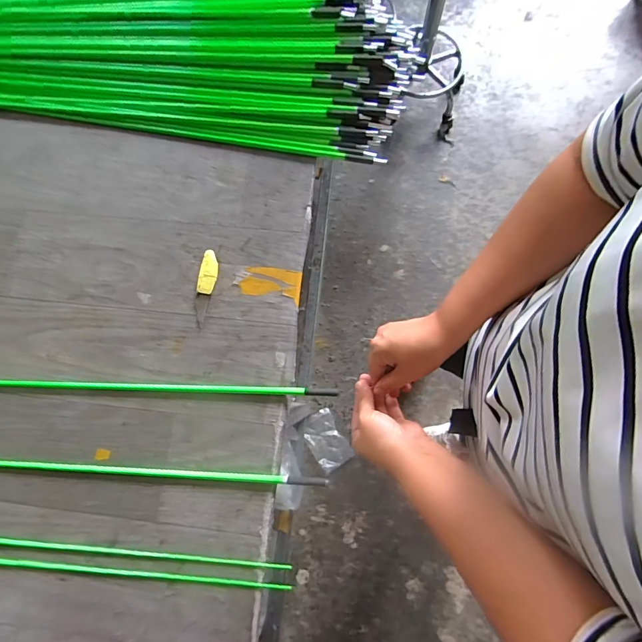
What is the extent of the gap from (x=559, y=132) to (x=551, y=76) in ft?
0.629

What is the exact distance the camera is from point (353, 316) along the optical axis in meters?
1.283

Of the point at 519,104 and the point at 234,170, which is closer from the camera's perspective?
the point at 234,170

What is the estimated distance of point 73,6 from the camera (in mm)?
582

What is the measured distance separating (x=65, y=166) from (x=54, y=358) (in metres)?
0.277

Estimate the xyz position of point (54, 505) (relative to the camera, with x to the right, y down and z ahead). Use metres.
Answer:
(-0.315, 0.219, 0.455)

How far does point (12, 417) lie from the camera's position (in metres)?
0.480

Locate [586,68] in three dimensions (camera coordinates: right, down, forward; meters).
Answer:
(0.875, -0.834, 1.268)

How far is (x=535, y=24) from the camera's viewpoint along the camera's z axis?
50.13 inches

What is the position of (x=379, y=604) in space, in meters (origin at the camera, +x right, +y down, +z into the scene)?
(0.167, 0.812, 1.102)

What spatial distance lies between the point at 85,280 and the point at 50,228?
0.319 ft

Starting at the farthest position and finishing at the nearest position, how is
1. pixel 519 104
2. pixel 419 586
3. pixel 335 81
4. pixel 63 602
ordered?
pixel 519 104 > pixel 419 586 > pixel 335 81 > pixel 63 602

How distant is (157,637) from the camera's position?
428 millimetres

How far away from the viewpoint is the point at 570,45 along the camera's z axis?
126.8 centimetres

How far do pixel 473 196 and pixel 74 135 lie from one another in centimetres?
114.5

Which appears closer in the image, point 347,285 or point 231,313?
point 231,313

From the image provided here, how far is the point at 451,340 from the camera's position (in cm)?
39.3

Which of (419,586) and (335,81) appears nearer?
(335,81)

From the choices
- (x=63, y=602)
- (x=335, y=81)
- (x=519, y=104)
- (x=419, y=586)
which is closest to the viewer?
(x=63, y=602)

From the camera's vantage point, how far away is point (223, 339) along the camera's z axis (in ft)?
1.615

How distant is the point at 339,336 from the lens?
1.279 meters

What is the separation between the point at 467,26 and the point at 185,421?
153.2 cm

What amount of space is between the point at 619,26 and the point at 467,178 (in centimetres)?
67.8
